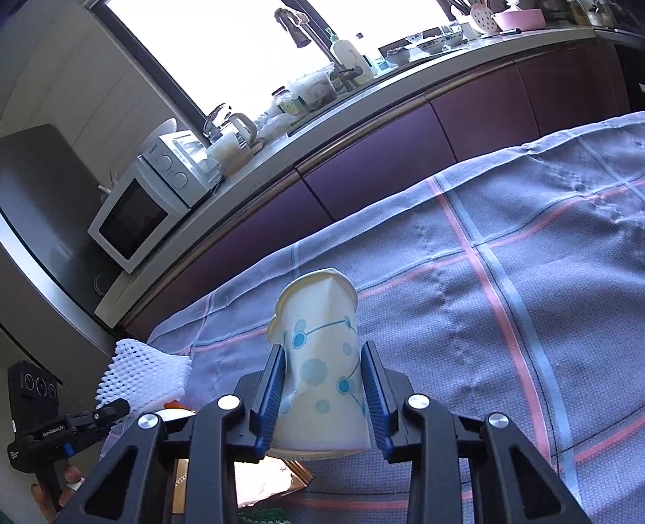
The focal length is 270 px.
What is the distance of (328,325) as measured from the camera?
108mm

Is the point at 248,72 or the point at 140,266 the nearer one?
the point at 140,266

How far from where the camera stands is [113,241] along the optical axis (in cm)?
75.4

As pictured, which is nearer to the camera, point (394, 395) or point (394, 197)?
point (394, 395)

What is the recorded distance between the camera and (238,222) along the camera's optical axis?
585 millimetres

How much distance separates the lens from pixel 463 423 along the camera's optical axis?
2.50 inches

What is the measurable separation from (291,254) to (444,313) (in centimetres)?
19.6

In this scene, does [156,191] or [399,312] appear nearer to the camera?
[399,312]

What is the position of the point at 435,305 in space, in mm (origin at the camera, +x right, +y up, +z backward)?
(72, -26, -162)

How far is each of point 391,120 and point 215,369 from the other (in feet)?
1.81

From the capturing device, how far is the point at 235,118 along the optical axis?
0.88 m

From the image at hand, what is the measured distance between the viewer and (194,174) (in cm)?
71.5

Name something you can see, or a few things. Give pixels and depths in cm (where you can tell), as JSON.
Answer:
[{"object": "crumpled paper cup", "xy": [320, 368], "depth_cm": 9.5}, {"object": "microwave", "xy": [138, 218], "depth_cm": 73.0}, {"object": "fridge", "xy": [22, 226]}]

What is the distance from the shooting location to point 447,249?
187 mm

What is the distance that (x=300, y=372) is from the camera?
0.10m

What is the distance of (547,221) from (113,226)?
1052mm

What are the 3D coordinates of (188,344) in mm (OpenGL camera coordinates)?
(-181, -109, -325)

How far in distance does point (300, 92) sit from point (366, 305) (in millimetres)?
977
